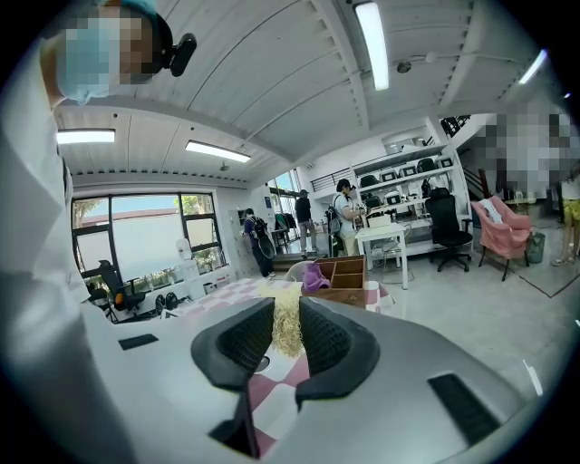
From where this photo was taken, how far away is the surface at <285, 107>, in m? Around 1.74 m.
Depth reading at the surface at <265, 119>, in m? Around 1.93 m.
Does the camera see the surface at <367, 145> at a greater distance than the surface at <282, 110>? Yes.
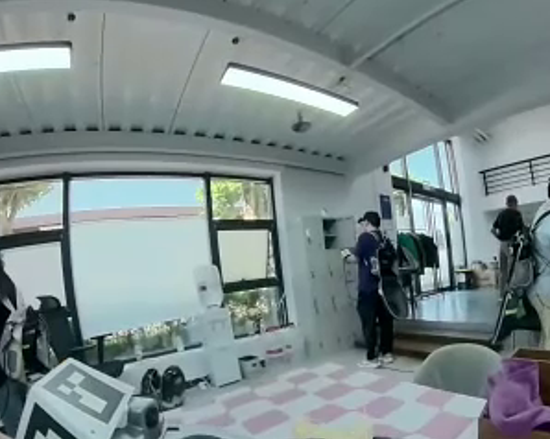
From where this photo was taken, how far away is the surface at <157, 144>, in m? Around 3.37 m.
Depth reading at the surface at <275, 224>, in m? Around 4.27 m.
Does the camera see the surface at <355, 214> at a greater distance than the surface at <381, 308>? Yes.
